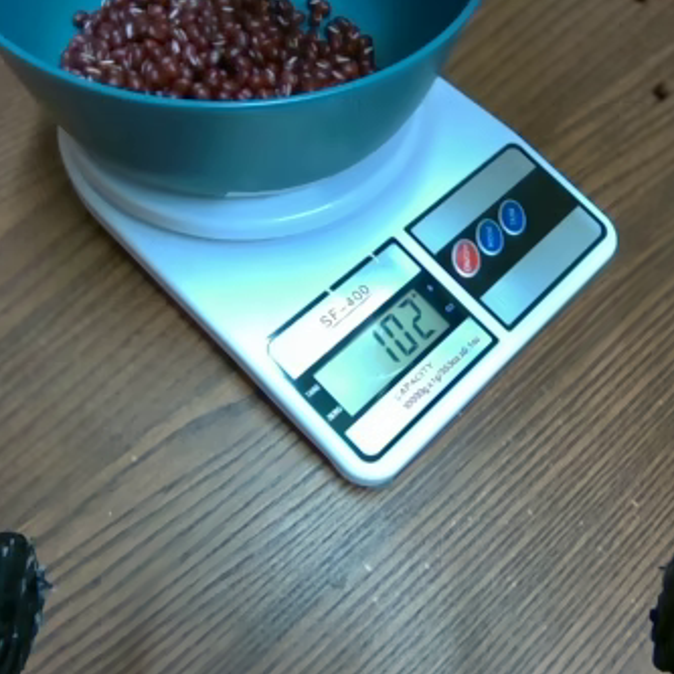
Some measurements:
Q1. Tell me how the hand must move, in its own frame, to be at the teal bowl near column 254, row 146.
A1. 0.030 m to the left, 0.040 m up, 0.119 m forward

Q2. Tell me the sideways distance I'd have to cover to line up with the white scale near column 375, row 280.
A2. 0.005 m to the right

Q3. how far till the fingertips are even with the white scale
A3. 0.155 m

